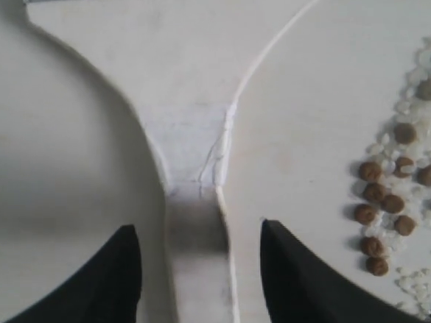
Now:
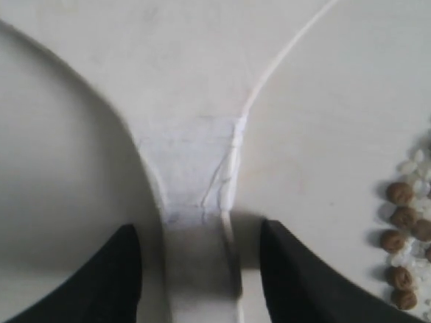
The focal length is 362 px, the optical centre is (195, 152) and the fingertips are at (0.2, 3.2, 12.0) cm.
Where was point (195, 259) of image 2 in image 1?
[193, 228]
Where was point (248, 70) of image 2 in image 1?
[237, 64]
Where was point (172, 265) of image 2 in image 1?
[173, 234]
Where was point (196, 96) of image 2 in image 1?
[193, 85]
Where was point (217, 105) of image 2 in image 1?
[211, 94]
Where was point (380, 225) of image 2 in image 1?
[354, 200]
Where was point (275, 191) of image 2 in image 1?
[261, 171]
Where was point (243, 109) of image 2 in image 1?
[233, 97]
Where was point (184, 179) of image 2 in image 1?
[184, 158]
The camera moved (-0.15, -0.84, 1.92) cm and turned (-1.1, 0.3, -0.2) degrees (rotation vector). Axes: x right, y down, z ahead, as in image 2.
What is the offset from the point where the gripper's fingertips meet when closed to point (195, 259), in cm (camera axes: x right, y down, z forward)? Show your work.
Match in image 1: (193, 228)
Lens distortion: small
Without the rotation = (193, 228) rotated by (1.1, -0.3, 0.2) degrees = (191, 221)
Shift in y = 221 − 259 = -38 px
Pixels from centre = 221 − 152 = 69 px
Depth = (focal length × move down − pixels from centre × move ahead) / shift = (362 × (-0.84) − 69 × 1.92) / (-38) = (-304.08 − 132.48) / (-38) = -436.56 / (-38) = 11.5 cm
Right of the camera = (x − centre x) × depth / focal length = (195 − 195) × 11.5 / 362 = 0.0 cm
Down from the camera = (y − centre y) × depth / focal length = (259 − 152) × 11.5 / 362 = 3.4 cm
Offset = (right, down, depth) − fingertips = (0.0, 3.4, 11.5) − (0.2, 3.2, 12.0) = (-0.2, 0.2, -0.5) cm
Between the fingers? yes
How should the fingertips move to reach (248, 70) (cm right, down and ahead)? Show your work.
Match in image 1: (237, 64)
Lens distortion: small
Without the rotation = (237, 64) rotated by (1.1, -0.3, 0.2) degrees = (236, 57)
Shift in y = 57 − 70 = -13 px
Pixels from centre = 57 − 152 = -95 px
Depth = (focal length × move down − pixels from centre × move ahead) / shift = (362 × (-0.84) − (-95) × 1.92) / (-13) = (-304.08 − (-182.4)) / (-13) = -121.68 / (-13) = 9.4 cm
Right of the camera = (x − centre x) × depth / focal length = (248 − 195) × 9.4 / 362 = 1.4 cm
Down from the camera = (y − centre y) × depth / focal length = (70 − 152) × 9.4 / 362 = -2.1 cm
Offset = (right, down, depth) − fingertips = (1.4, -2.1, 9.4) − (0.2, 3.2, 12.0) = (1.2, -5.3, -2.6) cm
Between the fingers? no
